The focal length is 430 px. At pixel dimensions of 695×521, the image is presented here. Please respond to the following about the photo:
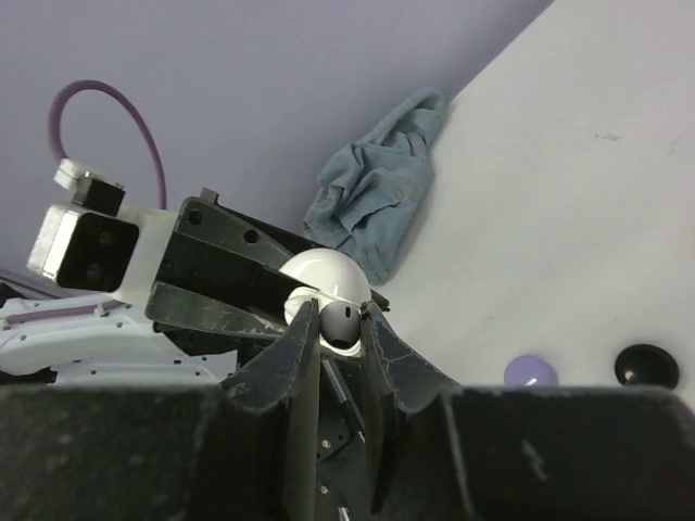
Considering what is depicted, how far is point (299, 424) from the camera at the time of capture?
0.208 ft

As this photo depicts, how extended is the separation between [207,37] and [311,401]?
0.604 m

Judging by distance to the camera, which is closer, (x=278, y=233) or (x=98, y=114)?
(x=278, y=233)

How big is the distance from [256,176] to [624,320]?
21.87 inches

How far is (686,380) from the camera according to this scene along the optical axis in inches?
14.55

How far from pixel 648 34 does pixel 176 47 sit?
613 millimetres

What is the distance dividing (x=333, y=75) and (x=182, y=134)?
24.6 centimetres

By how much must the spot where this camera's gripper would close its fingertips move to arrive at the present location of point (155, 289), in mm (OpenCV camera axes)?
(-98, -3, 71)

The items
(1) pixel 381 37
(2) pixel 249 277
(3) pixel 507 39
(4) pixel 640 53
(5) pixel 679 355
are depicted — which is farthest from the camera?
(3) pixel 507 39

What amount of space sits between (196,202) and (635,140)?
0.508 metres

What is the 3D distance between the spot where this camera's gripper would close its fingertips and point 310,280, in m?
0.028

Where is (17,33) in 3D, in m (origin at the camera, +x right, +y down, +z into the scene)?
(-0.378, -0.263, 0.483)

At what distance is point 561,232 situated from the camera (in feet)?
1.624

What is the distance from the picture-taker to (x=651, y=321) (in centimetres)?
40.4

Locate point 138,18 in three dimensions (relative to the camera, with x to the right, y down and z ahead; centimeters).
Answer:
(-25.7, -29.9, 51.7)

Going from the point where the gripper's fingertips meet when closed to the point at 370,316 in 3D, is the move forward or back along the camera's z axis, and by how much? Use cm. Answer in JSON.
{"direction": "back", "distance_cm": 2.5}

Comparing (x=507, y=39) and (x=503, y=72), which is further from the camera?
(x=507, y=39)

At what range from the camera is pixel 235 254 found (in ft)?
0.796

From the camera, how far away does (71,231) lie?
20.2 centimetres

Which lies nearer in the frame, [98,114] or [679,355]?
[679,355]

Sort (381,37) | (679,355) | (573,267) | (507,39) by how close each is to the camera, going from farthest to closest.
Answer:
1. (507,39)
2. (381,37)
3. (573,267)
4. (679,355)

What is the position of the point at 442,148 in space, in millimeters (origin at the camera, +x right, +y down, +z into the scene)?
(151, -180, 670)

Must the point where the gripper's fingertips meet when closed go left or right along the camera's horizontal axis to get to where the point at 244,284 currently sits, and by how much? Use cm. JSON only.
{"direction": "left", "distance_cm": 5.8}

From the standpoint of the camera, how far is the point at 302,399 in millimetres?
68

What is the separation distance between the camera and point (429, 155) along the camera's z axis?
680 mm

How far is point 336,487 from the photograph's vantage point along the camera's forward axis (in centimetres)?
51.5

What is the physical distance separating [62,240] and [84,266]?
1.6 cm
